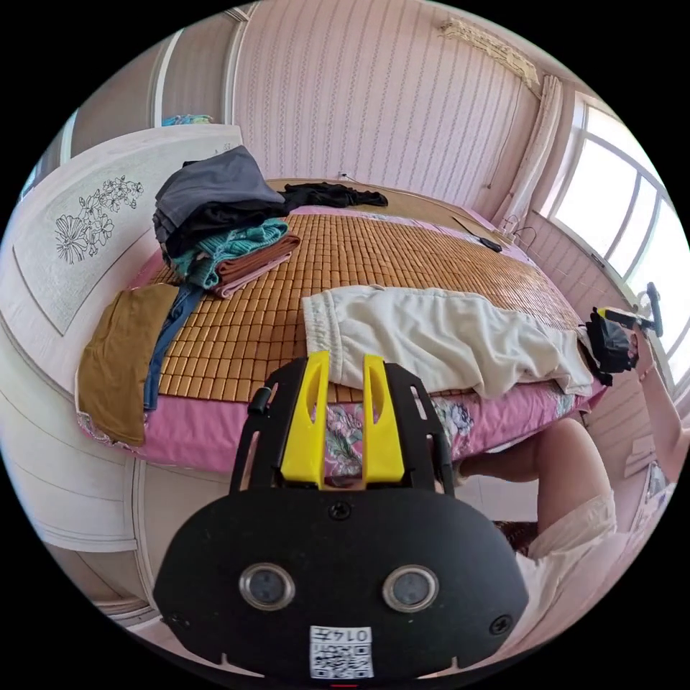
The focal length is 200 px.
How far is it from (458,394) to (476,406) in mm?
53

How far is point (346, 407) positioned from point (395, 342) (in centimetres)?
15.4

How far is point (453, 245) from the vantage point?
90.3 centimetres

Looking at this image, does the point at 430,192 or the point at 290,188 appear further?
the point at 430,192

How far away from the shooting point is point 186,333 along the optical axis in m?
0.396

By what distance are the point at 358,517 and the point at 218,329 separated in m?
0.488

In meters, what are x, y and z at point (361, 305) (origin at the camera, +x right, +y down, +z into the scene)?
(0.030, -0.096, 0.410)

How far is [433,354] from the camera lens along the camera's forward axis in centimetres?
40.7

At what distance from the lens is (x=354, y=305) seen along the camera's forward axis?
0.410m

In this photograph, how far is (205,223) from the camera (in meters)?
0.308

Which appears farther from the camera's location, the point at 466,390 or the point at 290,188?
the point at 290,188

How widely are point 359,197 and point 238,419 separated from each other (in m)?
1.363

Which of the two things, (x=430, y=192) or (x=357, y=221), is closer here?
(x=357, y=221)

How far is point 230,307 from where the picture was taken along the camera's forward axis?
45.3cm

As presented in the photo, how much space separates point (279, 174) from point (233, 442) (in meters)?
2.238

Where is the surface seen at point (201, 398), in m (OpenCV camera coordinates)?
(-0.276, 0.088, 0.321)

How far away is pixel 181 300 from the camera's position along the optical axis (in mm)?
370

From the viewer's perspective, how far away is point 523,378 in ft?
1.389

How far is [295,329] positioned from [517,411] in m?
0.590

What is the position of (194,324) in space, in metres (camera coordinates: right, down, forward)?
(-0.379, -0.068, 0.416)

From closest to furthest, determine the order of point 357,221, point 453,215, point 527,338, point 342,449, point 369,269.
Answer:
point 342,449, point 527,338, point 369,269, point 357,221, point 453,215

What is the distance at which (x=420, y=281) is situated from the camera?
626 mm

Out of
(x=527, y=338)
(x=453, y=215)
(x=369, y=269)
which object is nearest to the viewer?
(x=527, y=338)
